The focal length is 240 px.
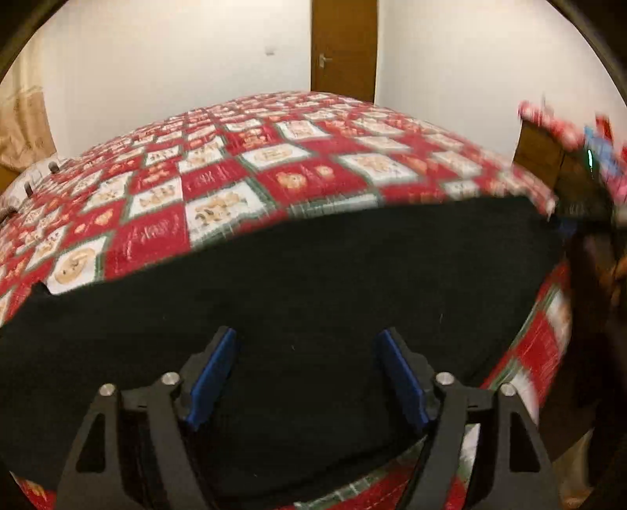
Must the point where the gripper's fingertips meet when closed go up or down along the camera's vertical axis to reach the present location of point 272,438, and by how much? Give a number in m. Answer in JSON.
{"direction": "down", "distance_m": 0.036}

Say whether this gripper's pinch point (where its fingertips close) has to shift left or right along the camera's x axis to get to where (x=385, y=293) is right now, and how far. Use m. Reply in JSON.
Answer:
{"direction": "right", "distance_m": 0.046}

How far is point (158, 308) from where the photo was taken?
12.2 centimetres

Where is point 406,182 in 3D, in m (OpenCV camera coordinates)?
(0.106, -0.090, 0.230)

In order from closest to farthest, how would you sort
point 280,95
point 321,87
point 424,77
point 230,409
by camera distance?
point 230,409 → point 280,95 → point 424,77 → point 321,87

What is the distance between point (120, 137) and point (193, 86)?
1.08m

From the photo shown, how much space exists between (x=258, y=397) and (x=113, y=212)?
10.71 inches

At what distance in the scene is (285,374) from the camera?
0.331ft

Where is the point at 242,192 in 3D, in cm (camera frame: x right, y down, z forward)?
(-6.4, -7.4, 22.1)

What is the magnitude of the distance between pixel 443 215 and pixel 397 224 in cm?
5.6

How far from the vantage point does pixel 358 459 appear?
7.5cm

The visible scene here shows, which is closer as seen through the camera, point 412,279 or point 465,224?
point 412,279

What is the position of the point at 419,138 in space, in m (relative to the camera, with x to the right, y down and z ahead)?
(0.221, -0.254, 0.385)

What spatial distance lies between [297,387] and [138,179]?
1.197ft

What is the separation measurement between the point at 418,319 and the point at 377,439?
0.225 feet

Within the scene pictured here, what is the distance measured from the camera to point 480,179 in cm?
26.6

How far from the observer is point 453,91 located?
1335 millimetres

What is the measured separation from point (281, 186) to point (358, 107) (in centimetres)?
63.7

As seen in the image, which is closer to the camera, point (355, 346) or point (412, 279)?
point (355, 346)

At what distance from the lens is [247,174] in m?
0.25

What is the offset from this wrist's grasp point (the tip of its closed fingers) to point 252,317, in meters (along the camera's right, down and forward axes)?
(-0.028, -0.008, -0.009)

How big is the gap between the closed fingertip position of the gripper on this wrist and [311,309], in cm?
1.3

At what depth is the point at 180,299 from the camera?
0.13m

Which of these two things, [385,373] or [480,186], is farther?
[480,186]

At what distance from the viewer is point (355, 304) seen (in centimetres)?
12.8

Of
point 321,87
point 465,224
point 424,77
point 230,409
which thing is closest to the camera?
point 230,409

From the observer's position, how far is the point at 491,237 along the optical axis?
0.572 feet
